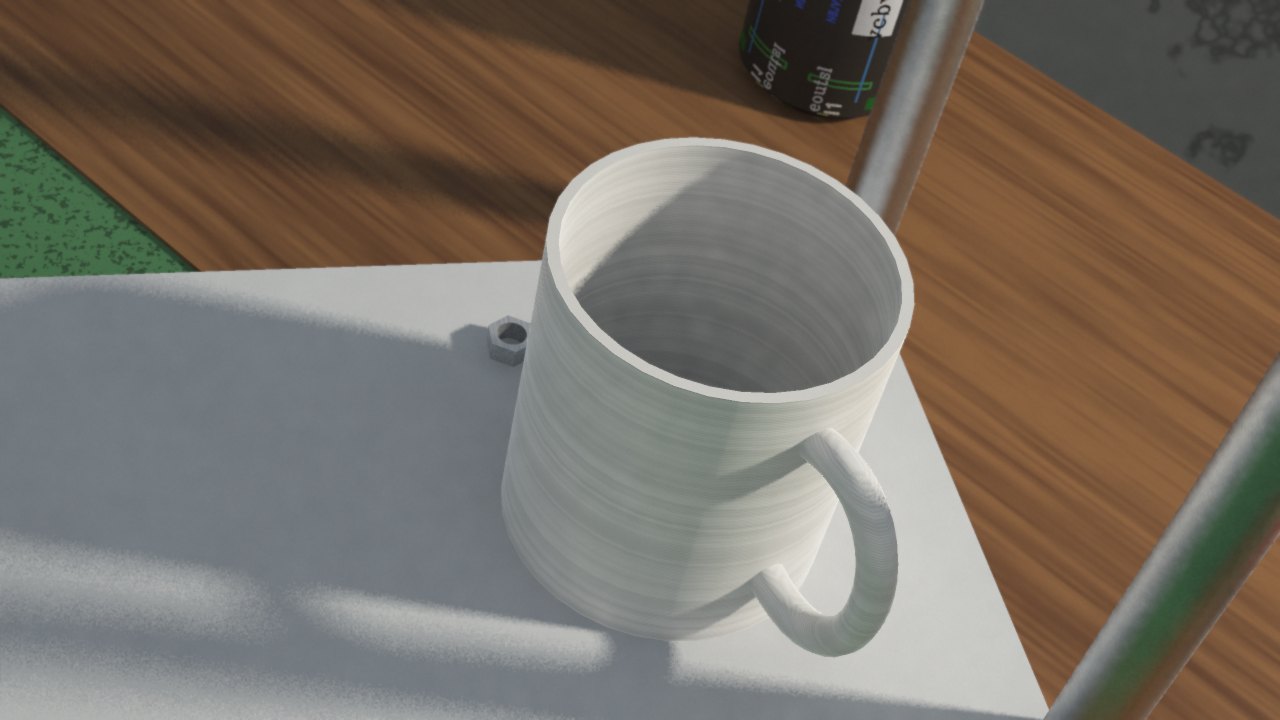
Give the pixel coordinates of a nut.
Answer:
[507,331]

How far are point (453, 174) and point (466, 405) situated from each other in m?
0.114

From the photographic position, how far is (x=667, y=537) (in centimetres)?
42.7

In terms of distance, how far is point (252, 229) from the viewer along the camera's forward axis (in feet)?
1.814

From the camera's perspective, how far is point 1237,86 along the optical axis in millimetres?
928

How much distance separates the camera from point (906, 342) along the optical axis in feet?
1.866

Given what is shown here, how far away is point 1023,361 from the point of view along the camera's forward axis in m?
0.572

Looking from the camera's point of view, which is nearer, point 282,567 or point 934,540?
point 282,567

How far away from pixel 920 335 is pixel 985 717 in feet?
0.498

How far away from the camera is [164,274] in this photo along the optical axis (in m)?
0.516

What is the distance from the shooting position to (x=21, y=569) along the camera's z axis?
440 mm

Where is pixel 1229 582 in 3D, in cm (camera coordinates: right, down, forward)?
(12.9, 4.9, 38.2)

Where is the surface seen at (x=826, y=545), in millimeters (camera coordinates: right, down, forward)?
(52, 52, 489)

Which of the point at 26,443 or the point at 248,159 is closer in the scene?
the point at 26,443

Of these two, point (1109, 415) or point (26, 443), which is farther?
point (1109, 415)

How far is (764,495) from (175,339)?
18.6 centimetres

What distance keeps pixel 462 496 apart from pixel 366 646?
0.055m

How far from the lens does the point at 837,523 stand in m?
0.495
